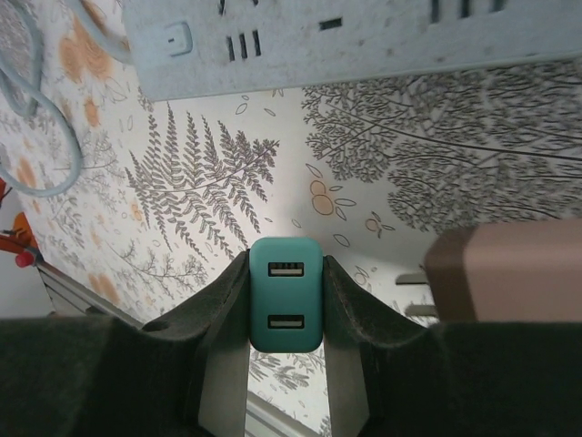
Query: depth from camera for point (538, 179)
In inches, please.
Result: About 4.1 inches from the camera.
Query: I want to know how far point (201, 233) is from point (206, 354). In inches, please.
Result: Roughly 7.0 inches.
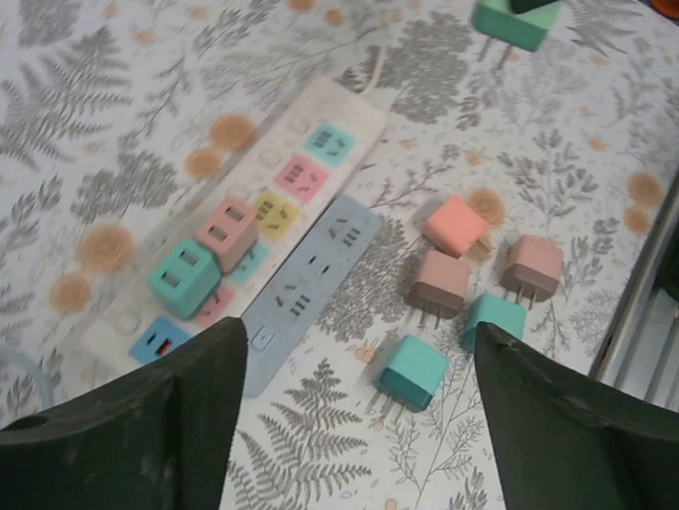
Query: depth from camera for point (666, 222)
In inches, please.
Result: About 19.2 inches from the camera.
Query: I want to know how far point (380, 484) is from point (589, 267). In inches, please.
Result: Roughly 10.7 inches.
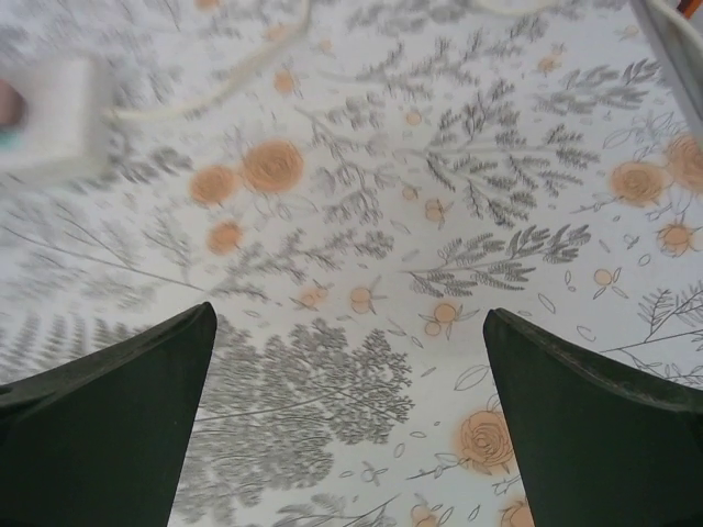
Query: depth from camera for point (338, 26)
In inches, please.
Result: About 12.3 inches from the camera.
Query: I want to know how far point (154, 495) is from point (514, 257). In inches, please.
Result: Roughly 8.2 inches.
